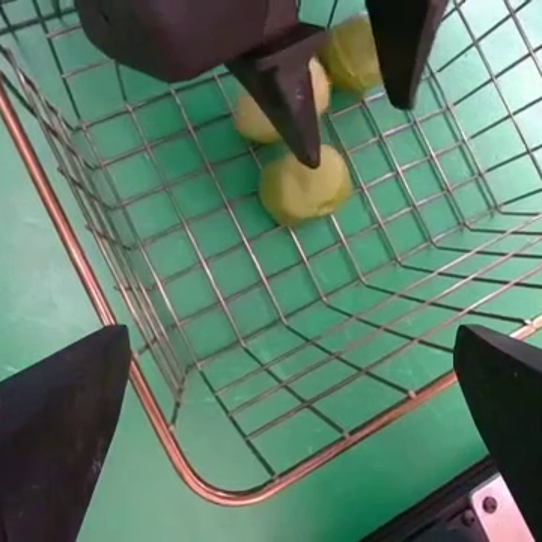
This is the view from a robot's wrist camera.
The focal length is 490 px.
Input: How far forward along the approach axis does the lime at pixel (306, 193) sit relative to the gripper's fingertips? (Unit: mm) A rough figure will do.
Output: 168
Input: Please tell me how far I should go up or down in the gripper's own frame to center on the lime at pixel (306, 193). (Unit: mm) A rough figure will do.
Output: up by 3
